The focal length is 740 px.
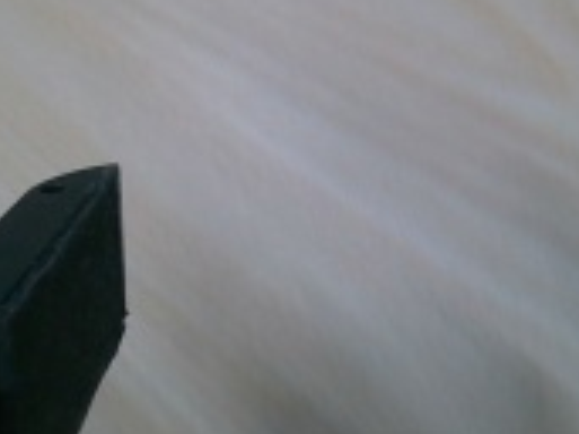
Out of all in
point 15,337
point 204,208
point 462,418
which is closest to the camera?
point 15,337

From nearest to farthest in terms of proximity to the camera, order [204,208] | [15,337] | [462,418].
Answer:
[15,337] < [462,418] < [204,208]

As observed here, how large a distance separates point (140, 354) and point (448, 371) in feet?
0.18

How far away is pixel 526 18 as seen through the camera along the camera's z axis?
0.16 meters

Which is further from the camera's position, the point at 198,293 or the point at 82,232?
the point at 198,293

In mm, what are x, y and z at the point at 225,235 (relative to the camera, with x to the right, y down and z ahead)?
(-12, 3, 145)

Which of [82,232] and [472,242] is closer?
[82,232]

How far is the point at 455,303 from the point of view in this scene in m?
0.13

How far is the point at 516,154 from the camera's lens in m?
0.15

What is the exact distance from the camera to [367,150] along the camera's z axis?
0.15 metres

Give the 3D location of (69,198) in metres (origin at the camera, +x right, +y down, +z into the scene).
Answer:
(-0.026, -0.002, 0.086)

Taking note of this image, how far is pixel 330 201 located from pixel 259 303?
25 mm

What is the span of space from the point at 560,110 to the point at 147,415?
0.10m

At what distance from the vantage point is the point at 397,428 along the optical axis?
12.6cm

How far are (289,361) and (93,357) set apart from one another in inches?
2.04

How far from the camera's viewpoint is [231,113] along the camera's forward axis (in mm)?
158

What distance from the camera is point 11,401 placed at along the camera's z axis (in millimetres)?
67

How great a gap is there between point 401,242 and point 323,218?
1.6cm

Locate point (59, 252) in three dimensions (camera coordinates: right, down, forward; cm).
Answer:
(-2.4, 0.4, 7.6)

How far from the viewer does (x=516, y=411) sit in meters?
0.12

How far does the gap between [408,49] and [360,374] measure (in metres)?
0.07

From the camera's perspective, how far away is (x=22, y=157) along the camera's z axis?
157 mm

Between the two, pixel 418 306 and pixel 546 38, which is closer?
pixel 418 306
